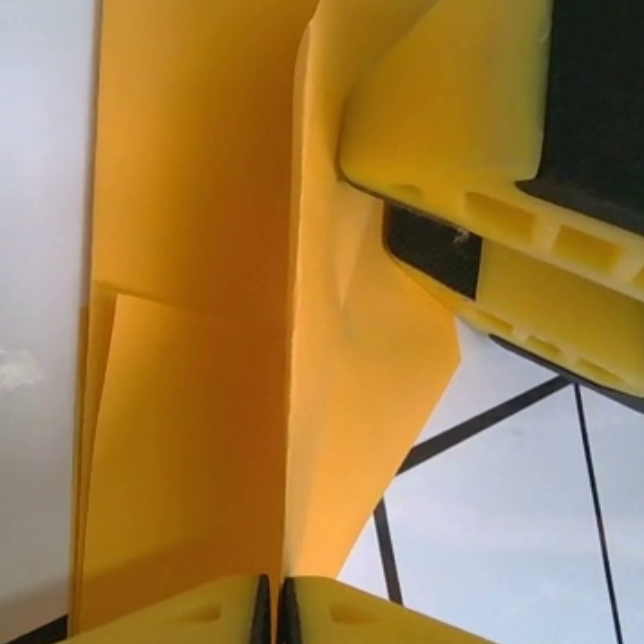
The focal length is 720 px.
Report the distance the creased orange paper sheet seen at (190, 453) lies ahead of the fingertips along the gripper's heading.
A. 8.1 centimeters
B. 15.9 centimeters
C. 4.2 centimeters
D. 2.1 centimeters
D. 2.1 centimeters

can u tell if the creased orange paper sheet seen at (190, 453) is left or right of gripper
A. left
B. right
A. left

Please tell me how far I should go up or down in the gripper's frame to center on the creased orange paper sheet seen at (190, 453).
1.0 centimeters up

